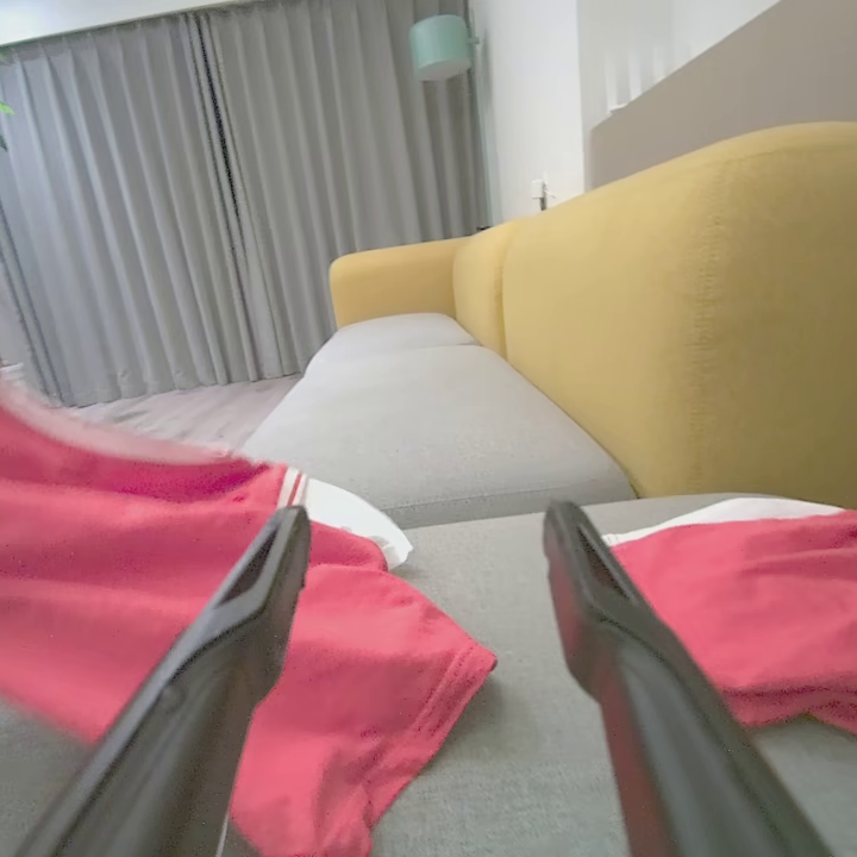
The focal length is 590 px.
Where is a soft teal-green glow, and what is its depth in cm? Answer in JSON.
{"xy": [442, 33], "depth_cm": 274.3}
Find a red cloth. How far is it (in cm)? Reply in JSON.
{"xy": [832, 629], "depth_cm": 25.7}
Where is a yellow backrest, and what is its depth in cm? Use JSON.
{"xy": [737, 289], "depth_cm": 55.7}
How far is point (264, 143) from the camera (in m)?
3.395
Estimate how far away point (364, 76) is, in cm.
329.7
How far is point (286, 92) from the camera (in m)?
3.311
